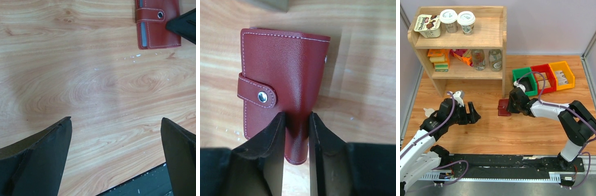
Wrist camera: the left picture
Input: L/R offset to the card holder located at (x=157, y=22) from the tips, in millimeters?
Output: right by 66
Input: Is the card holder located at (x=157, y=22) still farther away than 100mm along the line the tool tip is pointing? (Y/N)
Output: Y
